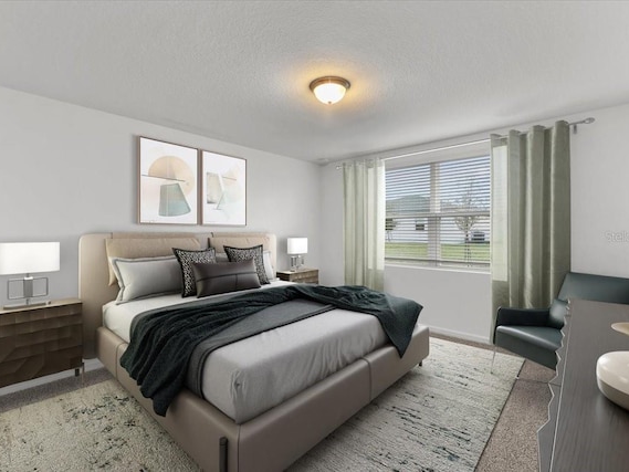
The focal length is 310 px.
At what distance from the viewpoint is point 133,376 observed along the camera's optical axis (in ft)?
6.37

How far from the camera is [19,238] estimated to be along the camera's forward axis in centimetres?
250

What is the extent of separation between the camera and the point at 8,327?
7.33ft

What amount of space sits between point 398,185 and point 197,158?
2.76 m

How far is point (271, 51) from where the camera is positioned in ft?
6.55

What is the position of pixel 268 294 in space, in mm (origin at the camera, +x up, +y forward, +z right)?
(-499, 2624, -398)

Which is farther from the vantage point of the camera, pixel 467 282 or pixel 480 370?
pixel 467 282

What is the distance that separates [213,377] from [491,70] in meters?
2.70

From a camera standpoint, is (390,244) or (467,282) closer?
(467,282)

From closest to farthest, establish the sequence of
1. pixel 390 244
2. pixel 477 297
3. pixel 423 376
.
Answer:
pixel 423 376 < pixel 477 297 < pixel 390 244

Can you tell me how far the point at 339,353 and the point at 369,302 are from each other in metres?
0.75

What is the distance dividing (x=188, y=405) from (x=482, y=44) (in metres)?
2.71

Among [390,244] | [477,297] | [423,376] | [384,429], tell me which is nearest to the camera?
[384,429]

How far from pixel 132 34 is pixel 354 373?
2473mm

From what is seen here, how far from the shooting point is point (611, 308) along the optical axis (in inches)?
60.0

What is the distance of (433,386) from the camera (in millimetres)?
2571

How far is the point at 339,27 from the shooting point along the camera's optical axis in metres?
1.78

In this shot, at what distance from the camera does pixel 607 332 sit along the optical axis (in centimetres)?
114

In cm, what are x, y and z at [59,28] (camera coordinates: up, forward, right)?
(120, 175, -147)

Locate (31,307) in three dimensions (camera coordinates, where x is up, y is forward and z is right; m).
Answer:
(-0.56, 2.35, -2.20)

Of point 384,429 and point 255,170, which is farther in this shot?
point 255,170

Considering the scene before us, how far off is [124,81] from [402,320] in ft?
9.54

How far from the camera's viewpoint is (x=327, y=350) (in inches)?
74.2
